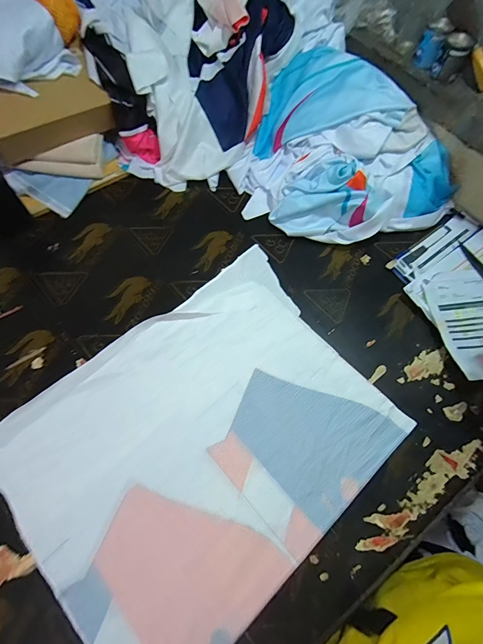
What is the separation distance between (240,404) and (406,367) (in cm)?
30.2

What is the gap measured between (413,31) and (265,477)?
0.888m

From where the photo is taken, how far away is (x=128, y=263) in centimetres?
68.1

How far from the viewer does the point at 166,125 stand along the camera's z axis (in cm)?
73.2

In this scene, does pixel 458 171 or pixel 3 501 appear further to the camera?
pixel 458 171

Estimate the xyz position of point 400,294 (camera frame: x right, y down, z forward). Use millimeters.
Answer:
(307, -54, 655)

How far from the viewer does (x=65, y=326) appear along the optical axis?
618 mm

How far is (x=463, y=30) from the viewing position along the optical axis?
631mm

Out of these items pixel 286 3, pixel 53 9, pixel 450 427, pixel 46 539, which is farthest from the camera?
pixel 286 3

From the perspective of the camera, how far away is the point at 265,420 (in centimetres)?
55.1

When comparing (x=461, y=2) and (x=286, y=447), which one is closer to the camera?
(x=286, y=447)

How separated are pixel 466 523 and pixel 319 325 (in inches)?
37.20

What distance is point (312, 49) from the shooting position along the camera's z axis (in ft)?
2.364

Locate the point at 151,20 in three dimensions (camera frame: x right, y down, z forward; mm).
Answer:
(-195, -653, 735)

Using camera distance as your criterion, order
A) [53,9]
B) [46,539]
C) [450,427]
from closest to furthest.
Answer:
1. [46,539]
2. [450,427]
3. [53,9]

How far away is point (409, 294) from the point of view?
2.113 ft

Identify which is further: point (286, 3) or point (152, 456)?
point (286, 3)

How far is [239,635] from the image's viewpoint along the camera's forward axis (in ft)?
1.422

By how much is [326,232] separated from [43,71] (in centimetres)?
64.3

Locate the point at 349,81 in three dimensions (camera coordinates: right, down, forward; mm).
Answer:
(212, -471, 664)

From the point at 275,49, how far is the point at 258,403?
723 mm

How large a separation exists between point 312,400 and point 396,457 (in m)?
0.152

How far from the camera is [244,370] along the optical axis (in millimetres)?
592
